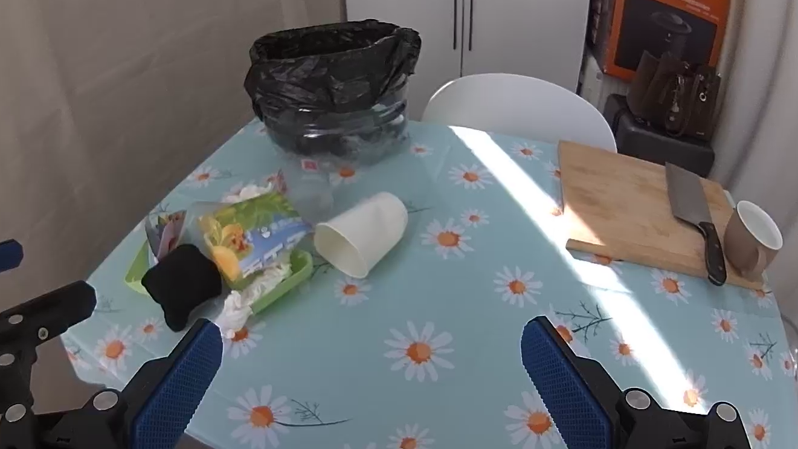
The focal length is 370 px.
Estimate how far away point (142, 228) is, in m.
0.495
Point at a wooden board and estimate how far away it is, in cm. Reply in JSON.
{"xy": [617, 215], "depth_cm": 42.2}
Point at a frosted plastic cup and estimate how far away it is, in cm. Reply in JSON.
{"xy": [359, 237], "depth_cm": 37.3}
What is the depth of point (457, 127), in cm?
64.4
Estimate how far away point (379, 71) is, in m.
0.447
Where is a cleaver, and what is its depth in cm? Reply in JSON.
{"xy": [685, 196], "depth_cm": 43.2}
